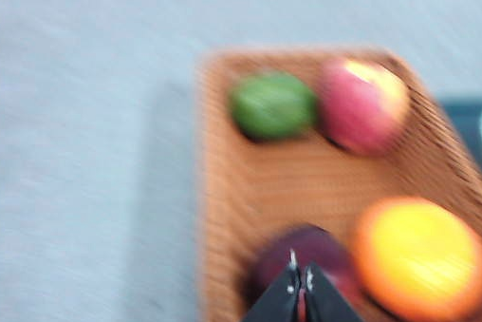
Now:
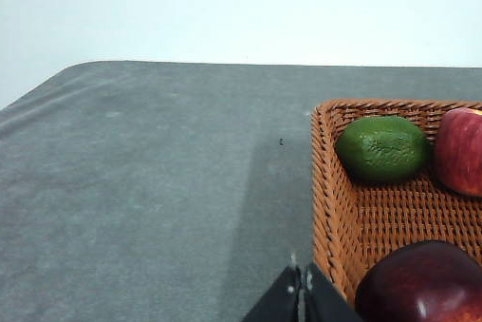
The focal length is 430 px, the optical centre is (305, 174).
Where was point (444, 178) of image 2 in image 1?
[333, 136]
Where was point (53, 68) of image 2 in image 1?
out of view
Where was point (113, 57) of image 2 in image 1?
out of view
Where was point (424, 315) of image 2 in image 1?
hidden
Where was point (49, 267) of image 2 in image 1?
out of view
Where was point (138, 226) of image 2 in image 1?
[32, 206]
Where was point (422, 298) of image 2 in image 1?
hidden
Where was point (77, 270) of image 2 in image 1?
out of view
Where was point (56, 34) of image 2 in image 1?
out of view
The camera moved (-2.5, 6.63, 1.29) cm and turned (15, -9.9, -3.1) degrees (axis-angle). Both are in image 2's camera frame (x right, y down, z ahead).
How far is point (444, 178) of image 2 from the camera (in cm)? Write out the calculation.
In image 1: (333, 136)
Lens distortion: small
Without the rotation = (333, 136) rotated by (-15, 9.9, 3.1) degrees = (409, 254)
Disparity in y = 254 - 178 = 76 px
Pixels from centre = 254 - 174 = 80 px
Depth = (focal length · move down - pixels from centre · move ahead) / disparity = (430 · 6.63 - 80 · 1.29) / 76 = (2850.9 - 103.2) / 76 = 2747.7 / 76 = 36.2 cm
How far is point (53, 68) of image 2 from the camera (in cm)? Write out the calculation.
In image 1: out of view, so can't triangulate
Estimated depth ≈ 73.1 cm
